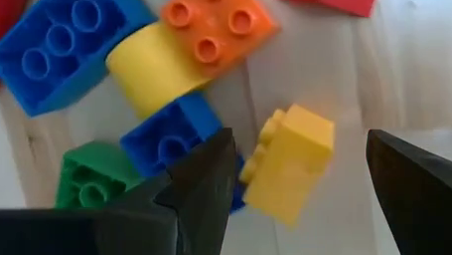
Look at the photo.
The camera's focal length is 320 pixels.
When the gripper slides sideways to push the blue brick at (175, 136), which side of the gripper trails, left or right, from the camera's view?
right
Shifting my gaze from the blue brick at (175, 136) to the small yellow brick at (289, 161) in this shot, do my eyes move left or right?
right
